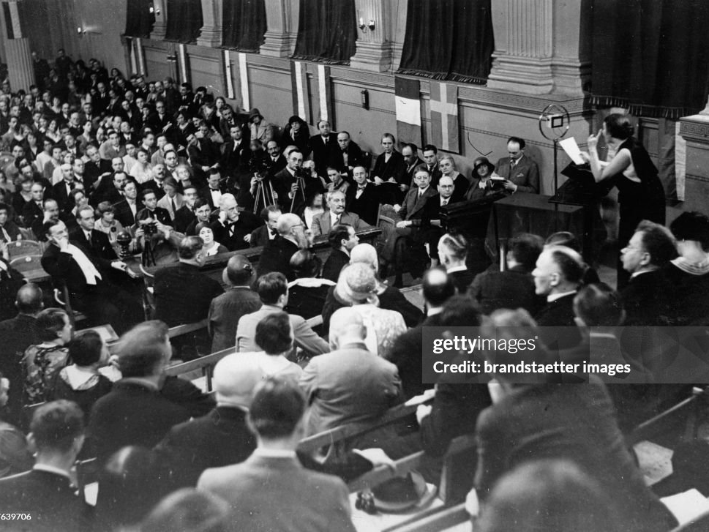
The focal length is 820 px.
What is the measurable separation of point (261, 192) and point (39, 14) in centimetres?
1325

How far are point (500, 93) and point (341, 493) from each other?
5812mm

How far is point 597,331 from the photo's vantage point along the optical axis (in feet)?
14.1

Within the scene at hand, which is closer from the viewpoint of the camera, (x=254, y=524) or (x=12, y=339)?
(x=254, y=524)

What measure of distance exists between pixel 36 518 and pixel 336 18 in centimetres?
927

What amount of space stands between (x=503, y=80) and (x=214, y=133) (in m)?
4.56

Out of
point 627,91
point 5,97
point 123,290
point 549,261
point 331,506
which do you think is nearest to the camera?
point 331,506

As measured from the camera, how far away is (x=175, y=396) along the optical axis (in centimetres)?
385

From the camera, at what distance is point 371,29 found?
10760mm

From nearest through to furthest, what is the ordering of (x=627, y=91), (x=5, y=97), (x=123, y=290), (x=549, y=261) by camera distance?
(x=549, y=261)
(x=123, y=290)
(x=627, y=91)
(x=5, y=97)

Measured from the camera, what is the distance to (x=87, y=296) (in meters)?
6.04

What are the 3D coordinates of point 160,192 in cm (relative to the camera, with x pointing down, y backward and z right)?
(-74, -824, -195)

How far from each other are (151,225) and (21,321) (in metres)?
2.70

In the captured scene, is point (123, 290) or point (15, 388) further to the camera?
point (123, 290)

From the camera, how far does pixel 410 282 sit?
6843 mm

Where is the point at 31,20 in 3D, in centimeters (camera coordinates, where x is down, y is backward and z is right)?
(-570, -1906, -752)

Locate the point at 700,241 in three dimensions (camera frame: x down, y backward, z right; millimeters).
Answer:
(-131, -4340, 1822)

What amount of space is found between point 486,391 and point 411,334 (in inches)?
18.4

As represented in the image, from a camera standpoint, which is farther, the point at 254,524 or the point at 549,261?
the point at 549,261

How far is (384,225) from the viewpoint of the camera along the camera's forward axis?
7.67 meters

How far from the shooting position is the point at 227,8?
14329 millimetres

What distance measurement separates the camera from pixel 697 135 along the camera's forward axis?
244 inches

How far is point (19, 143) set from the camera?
1115cm
